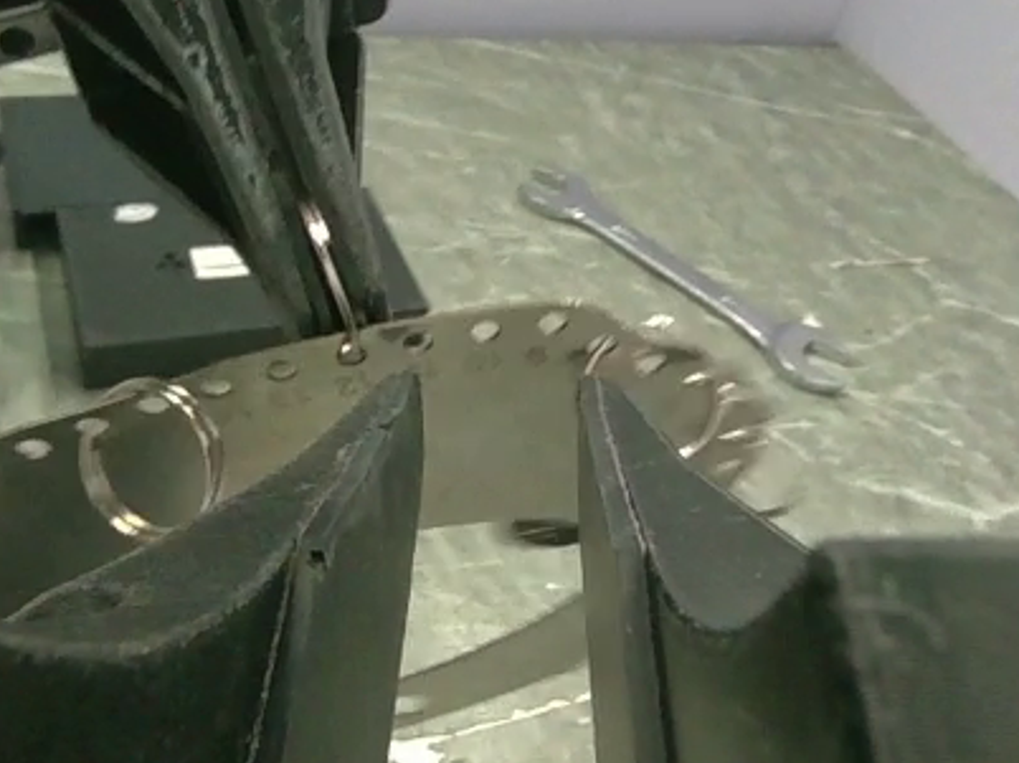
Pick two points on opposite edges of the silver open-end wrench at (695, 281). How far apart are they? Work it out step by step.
Real span ≈ 22.7 cm
Edge pixels: (532, 173), (848, 384)
Apparent span = √((848 - 532)² + (384 - 173)²) = 380 px
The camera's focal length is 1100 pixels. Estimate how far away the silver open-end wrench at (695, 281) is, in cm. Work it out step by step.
Depth = focal length × real span / apparent span = 1100 × 22.7 / 380 = 65.7 cm
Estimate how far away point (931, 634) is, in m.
0.032
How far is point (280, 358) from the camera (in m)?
0.151
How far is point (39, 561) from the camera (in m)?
0.141
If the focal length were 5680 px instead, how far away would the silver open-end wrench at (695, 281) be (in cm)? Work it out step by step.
Depth = focal length × real span / apparent span = 5680 × 22.7 / 380 = 339.3 cm
